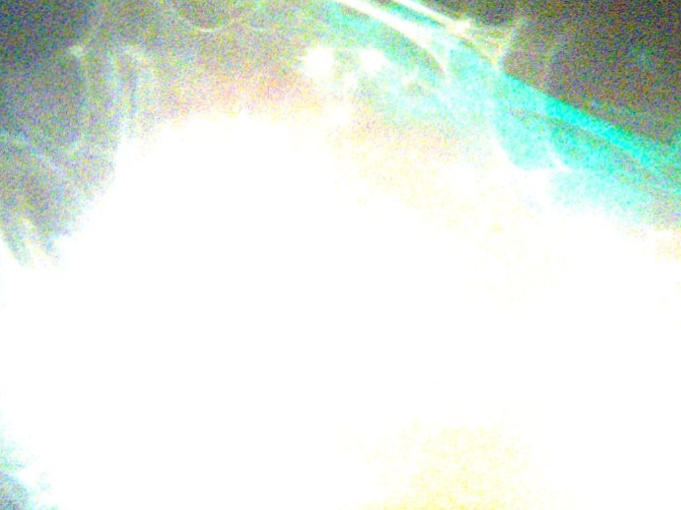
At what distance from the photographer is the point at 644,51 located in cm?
1624

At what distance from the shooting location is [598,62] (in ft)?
53.3

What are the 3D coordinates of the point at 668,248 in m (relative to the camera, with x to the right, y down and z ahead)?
(1.59, -0.03, 16.28)

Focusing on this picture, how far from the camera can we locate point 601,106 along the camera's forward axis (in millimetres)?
16324

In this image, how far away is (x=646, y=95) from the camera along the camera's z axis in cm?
1632

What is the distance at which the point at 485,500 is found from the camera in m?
16.2

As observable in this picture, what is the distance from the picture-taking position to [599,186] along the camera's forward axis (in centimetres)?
1627

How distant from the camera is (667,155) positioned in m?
16.3

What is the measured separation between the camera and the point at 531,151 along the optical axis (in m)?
16.3

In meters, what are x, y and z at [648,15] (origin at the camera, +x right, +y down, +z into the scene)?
(1.49, -1.15, 16.32)

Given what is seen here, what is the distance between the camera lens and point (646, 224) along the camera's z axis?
16252 mm

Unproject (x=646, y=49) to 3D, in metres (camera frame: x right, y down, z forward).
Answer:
(1.49, -1.00, 16.40)
